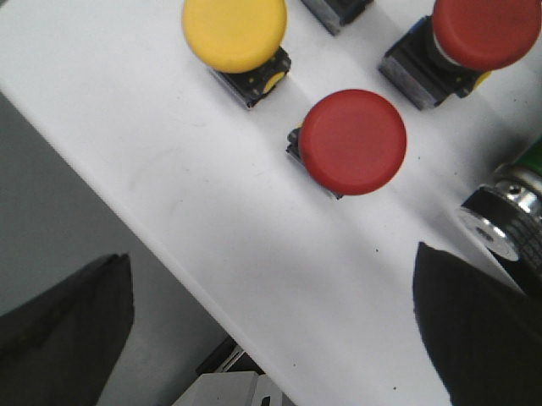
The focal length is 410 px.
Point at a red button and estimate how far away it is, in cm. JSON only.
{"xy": [352, 137], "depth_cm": 14.6}
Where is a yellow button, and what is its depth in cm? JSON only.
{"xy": [234, 35], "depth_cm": 14.6}
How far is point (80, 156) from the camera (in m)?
0.221
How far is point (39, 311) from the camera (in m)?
0.069
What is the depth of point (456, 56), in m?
0.148
